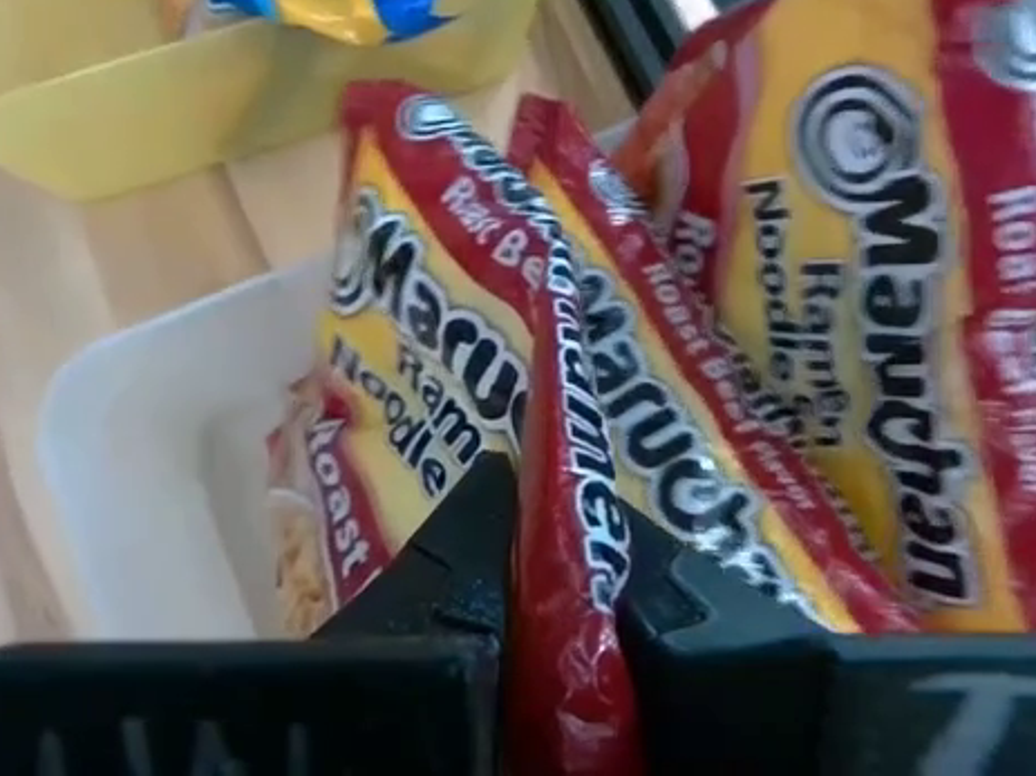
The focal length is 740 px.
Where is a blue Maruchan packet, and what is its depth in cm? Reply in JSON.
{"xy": [370, 7], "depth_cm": 16.0}
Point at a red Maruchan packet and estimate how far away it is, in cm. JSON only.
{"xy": [846, 159], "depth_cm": 12.0}
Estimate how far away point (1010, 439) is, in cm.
11.6
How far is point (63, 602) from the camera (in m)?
0.219
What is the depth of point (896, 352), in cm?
12.2
